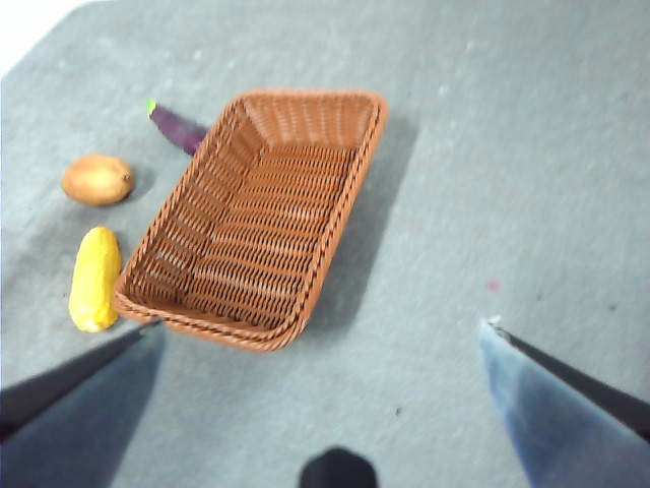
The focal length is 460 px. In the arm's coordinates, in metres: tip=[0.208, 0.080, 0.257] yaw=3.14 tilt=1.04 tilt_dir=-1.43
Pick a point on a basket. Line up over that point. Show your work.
Basket: at (259, 214)
Where the gripper would land: (412, 485)
Gap right in the picture ≈ -0.134 m
Gap up in the picture ≈ 0.260 m
Picture right, in the arm's axes = (cos(yaw), sin(yaw)) = (cos(3.14), sin(3.14)) = (-1.000, 0.002)
Picture up, in the arm's axes = (-sin(yaw), cos(yaw)) = (-0.002, -1.000)
Move = gap right * picture right + gap up * picture up = -0.134 * (-1.000, 0.002) + 0.260 * (-0.002, -1.000) = (0.133, -0.260) m
Goal = tip + move = (0.208, 0.080) + (0.133, -0.260) = (0.341, -0.180) m
Distance to move = sqrt(0.133^2 + (-0.260)^2) = 0.292 m
Lined up before the move (within 0.02 m)? 0.292 >= 0.02, so no
